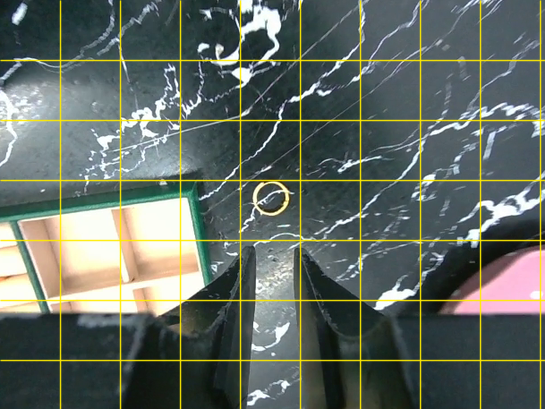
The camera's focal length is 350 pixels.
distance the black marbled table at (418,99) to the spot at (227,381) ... 19.1 centimetres.
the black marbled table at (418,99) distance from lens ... 20.6 centimetres.
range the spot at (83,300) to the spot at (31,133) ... 9.6 centimetres.
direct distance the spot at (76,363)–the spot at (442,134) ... 22.8 centimetres.
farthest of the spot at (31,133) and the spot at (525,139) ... The spot at (525,139).
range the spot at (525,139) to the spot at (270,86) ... 17.0 centimetres.
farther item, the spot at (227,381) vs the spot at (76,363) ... The spot at (227,381).
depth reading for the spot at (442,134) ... 21.4 centimetres.
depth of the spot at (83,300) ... 20.0 centimetres.
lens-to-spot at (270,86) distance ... 19.3 centimetres.
